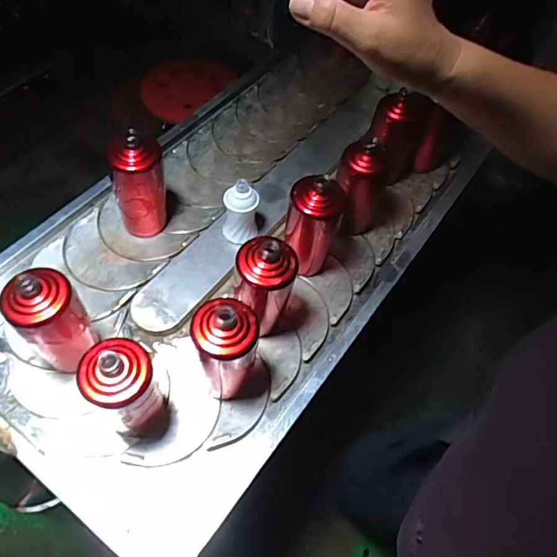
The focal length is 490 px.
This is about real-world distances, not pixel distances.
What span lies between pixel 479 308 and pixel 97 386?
0.87 metres

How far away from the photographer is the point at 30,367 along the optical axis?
0.73m

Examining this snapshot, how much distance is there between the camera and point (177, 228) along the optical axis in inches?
34.80

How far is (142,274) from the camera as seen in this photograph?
32.21 inches

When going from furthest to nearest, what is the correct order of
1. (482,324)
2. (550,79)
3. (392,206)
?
1. (482,324)
2. (392,206)
3. (550,79)

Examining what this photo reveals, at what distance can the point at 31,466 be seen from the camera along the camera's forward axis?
0.65m

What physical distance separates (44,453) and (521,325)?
1.03 m

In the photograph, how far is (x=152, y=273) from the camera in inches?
32.34

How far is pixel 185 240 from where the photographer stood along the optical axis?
2.864 feet

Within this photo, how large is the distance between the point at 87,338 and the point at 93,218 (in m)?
0.25

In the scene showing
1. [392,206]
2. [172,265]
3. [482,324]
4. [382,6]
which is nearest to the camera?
[382,6]

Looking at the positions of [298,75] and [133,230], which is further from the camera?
[298,75]

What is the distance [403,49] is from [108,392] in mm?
445

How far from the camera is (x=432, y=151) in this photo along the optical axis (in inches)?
37.71

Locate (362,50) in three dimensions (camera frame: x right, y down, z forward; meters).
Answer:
(0.056, -0.151, 0.325)

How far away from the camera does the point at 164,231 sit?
87.7 centimetres

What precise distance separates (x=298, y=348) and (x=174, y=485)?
263mm

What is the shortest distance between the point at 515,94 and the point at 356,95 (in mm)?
767

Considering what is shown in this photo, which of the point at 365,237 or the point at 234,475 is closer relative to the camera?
the point at 234,475

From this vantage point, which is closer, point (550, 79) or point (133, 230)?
point (550, 79)

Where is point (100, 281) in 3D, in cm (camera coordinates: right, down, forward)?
(-29.6, 0.5, 81.4)

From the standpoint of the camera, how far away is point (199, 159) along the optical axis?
98.2 cm

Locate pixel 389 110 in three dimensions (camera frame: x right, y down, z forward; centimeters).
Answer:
(18.9, -28.6, 83.6)
